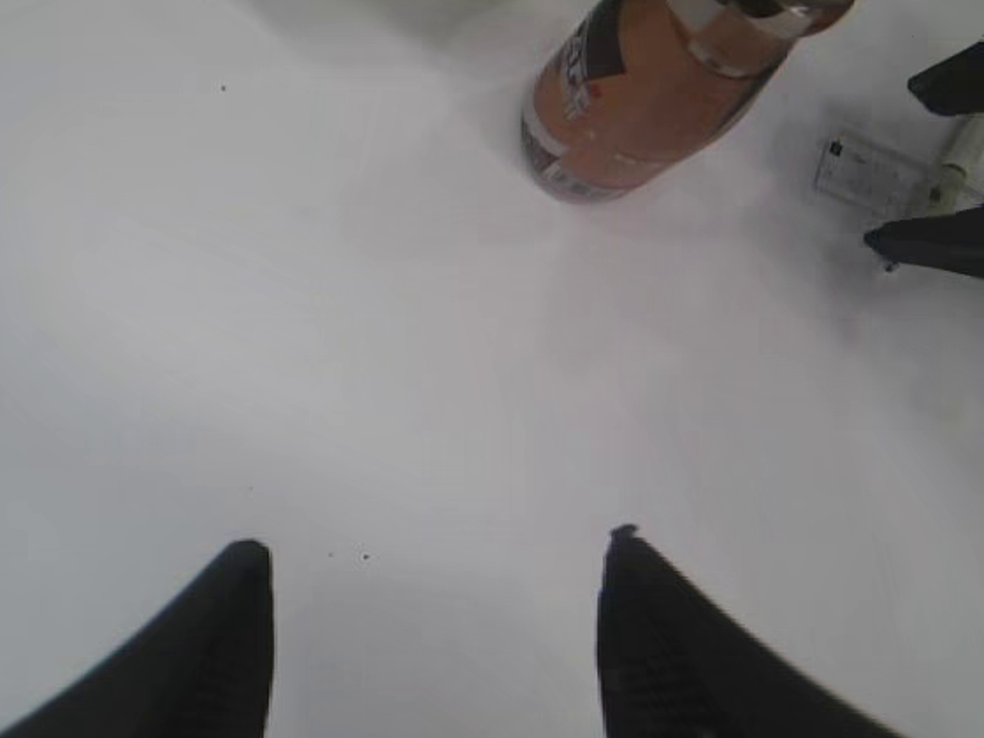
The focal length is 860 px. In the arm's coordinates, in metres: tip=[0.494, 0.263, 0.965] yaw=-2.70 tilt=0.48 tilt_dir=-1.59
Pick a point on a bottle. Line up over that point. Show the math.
Bottle: at (670, 60)
Spot straight below the gripper: (310, 491)
Offset right in the picture ≈ 0.086 m
Offset up in the picture ≈ 0.124 m
Picture right, in the arm's axes = (cos(yaw), sin(yaw)) = (cos(-2.70), sin(-2.70)) = (-0.904, -0.427)
Picture up, in the arm's axes = (-sin(yaw), cos(yaw)) = (0.427, -0.904)
Move = offset right × picture right + offset up × picture up = 0.086 × (-0.904, -0.427) + 0.124 × (0.427, -0.904) = (-0.025, -0.149) m
New position = tip + move = (0.494, 0.263) + (-0.025, -0.149) = (0.469, 0.114) m
Length of the move = √((-0.025)² + (-0.149)²) = 0.151 m
Already lined up (within 0.02 m)? 0.151 ≥ 0.02, so no
